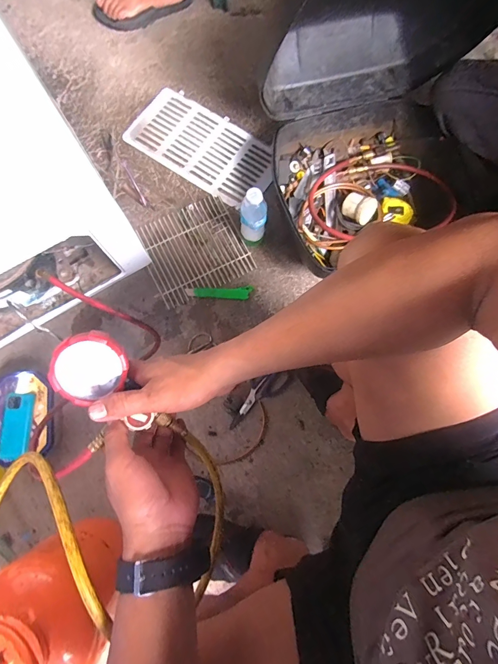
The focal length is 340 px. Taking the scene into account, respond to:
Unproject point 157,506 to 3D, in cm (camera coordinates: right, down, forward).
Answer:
(-8.0, 15.2, 29.9)

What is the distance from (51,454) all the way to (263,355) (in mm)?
610

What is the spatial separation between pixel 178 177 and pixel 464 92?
0.655 meters

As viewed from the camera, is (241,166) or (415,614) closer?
(415,614)

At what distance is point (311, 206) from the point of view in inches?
29.21

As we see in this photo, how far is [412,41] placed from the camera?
2.390 ft

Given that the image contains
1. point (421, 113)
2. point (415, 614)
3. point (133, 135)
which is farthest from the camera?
point (133, 135)

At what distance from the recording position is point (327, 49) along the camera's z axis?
0.737 metres

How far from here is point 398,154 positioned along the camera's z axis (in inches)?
33.80

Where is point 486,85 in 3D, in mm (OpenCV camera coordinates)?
(455, -472, 657)

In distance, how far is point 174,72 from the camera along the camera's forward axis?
0.963 m

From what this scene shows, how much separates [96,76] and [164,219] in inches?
19.41

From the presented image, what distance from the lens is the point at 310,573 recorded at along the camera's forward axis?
1.472 feet

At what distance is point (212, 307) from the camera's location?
81.6 cm

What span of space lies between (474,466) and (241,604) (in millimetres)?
309

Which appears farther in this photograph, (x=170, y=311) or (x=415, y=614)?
(x=170, y=311)

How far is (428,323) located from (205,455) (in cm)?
30.6

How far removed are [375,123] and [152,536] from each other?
95.5cm

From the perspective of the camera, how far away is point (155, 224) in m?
0.839

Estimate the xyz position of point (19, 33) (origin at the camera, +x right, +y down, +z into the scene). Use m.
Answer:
(-0.667, -0.868, 0.991)

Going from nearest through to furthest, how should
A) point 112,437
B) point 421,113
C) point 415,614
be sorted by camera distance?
point 415,614
point 112,437
point 421,113

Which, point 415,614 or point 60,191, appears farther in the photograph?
point 60,191

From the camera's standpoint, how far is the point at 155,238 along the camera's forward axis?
82.4 cm
